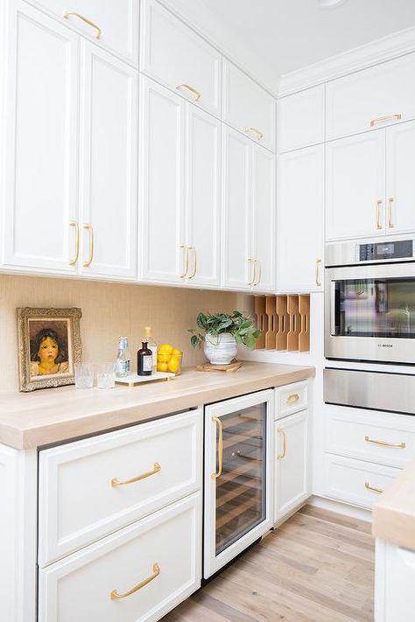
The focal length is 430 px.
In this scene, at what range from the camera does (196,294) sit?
273cm

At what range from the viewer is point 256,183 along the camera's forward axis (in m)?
2.60

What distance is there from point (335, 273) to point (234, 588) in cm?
169

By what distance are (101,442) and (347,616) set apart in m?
1.23

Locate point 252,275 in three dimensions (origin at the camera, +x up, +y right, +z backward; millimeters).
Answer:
(213, 268, -2561)

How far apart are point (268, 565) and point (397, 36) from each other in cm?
277

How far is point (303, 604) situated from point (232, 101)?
96.4 inches

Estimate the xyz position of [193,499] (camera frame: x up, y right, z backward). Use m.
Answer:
(-0.75, -0.05, -1.72)

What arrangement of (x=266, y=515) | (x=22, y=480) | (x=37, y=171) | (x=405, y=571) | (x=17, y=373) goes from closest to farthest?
(x=405, y=571)
(x=22, y=480)
(x=37, y=171)
(x=17, y=373)
(x=266, y=515)

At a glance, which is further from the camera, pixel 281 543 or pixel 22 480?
pixel 281 543

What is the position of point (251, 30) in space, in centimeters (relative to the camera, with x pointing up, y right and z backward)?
(148, 23, -227)

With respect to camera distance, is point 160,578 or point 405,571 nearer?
point 405,571

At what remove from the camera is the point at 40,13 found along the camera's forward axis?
1.46m

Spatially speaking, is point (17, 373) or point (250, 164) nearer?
point (17, 373)

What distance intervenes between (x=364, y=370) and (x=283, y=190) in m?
1.23

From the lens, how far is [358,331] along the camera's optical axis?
244 cm

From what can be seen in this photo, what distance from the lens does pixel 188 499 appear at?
5.56 feet

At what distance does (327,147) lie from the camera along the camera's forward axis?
259cm

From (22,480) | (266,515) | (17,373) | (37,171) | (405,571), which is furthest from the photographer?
(266,515)

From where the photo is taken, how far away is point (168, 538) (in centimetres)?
160

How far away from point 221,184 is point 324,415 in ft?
4.91

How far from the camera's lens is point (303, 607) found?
1745mm

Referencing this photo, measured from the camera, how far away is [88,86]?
5.32 ft
